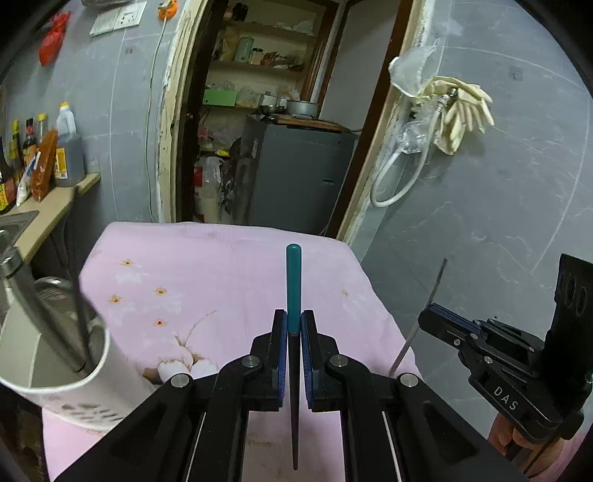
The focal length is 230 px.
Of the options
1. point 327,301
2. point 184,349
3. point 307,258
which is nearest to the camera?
point 184,349

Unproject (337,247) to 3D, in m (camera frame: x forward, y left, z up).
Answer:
(0.437, -0.085, 0.020)

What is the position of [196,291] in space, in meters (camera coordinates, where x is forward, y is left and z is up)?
(0.274, 0.125, -0.042)

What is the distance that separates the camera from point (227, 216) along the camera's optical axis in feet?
5.510

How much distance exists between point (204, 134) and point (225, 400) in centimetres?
184.3

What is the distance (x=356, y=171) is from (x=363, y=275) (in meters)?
0.584

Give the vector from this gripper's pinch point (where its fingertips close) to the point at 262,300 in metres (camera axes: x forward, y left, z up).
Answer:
(0.164, 0.040, -0.021)

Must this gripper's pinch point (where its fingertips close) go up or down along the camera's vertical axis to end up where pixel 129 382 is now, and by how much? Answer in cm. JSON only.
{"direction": "down", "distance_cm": 4.7}

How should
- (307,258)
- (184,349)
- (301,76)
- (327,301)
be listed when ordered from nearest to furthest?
1. (184,349)
2. (327,301)
3. (307,258)
4. (301,76)

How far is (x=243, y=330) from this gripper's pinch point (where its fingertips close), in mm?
144

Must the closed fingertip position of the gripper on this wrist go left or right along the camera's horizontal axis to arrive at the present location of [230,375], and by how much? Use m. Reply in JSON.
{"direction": "left", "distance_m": 0.021}

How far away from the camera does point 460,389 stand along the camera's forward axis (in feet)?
1.572

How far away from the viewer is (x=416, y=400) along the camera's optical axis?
0.052 meters

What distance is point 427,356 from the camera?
0.636m

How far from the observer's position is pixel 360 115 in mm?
1021

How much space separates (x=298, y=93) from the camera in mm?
1486

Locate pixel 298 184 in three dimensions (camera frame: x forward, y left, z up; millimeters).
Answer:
(1105, -28, 368)

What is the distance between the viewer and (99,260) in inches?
9.53

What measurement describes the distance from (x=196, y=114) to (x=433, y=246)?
1449 mm

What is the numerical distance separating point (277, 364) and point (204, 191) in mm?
1583

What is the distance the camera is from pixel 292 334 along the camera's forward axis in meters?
0.109

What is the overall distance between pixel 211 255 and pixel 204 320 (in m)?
0.112

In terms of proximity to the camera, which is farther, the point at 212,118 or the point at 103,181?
the point at 212,118

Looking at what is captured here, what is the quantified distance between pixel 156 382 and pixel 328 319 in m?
0.226

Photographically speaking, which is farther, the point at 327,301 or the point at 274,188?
the point at 274,188

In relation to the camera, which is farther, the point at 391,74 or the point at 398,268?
the point at 398,268

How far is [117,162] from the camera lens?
0.479 meters
